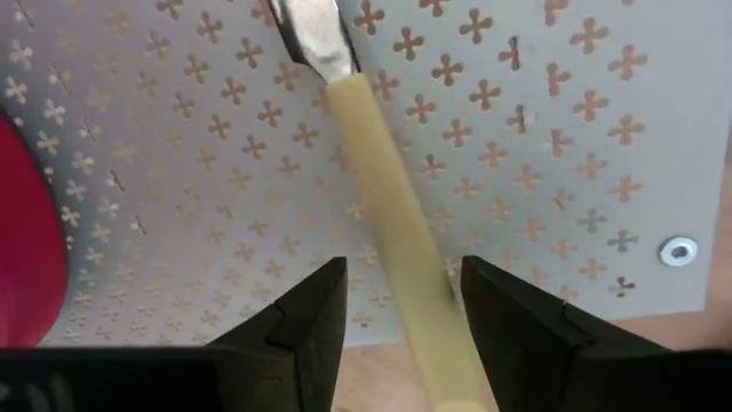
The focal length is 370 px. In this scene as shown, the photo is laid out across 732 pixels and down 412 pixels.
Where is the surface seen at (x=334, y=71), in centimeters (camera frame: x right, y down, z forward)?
(-0.8, -3.4, 9.1)

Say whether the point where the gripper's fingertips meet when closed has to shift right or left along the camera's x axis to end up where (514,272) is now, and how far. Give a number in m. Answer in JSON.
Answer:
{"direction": "right", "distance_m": 0.035}

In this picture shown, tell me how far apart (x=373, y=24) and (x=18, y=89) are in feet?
0.34

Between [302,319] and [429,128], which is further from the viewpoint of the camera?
[429,128]

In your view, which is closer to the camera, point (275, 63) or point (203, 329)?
point (275, 63)

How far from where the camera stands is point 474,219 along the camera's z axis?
10.8 cm

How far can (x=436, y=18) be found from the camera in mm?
86

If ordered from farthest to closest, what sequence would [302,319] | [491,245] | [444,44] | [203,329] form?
[203,329]
[491,245]
[444,44]
[302,319]

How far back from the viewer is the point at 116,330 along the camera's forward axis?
14.3 cm

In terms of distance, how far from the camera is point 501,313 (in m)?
0.08

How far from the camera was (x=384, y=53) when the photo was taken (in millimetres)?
91

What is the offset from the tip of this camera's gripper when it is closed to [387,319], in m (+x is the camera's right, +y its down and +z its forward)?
(-0.004, 0.020, 0.018)

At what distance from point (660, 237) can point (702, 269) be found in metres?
0.02

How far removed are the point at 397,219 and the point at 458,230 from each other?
2.1 centimetres

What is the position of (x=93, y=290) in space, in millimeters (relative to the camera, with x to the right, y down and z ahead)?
(-101, 30, 134)

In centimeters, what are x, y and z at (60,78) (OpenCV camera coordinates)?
(-8.6, -3.6, 10.1)

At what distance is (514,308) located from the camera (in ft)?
0.24

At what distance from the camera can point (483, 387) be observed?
0.11 meters

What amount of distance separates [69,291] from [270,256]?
0.08 meters

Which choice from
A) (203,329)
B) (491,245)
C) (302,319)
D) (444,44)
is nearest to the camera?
(302,319)

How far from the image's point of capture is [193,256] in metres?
0.12

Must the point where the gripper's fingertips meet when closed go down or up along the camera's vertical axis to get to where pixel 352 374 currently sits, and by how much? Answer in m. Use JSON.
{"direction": "down", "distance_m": 0.130}

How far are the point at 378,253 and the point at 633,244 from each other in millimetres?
74

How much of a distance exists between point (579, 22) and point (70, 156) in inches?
5.69

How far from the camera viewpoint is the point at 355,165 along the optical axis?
0.325 ft

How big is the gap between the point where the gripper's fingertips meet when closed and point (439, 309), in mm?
15

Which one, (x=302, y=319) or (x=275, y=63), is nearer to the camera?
(x=302, y=319)
